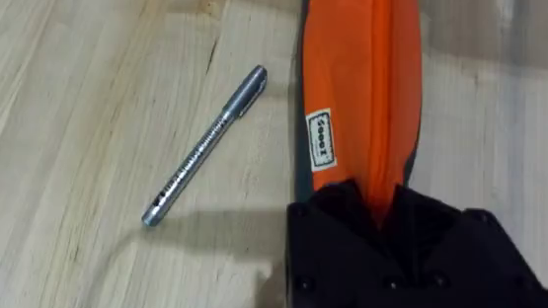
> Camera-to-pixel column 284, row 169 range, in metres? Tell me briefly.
The depth is 0.264 m.
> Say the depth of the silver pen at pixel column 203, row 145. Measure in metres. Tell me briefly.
Approximately 0.261 m.
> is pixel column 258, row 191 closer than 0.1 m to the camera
nope
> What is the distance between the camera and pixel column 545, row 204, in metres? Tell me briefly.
The camera is 0.259 m from pixel column 545, row 204.
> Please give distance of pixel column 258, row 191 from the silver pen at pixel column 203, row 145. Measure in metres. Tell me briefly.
Approximately 0.051 m.
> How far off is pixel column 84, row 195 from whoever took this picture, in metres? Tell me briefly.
Somewhere near 0.258 m.
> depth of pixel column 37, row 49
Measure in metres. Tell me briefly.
Maybe 0.289 m.
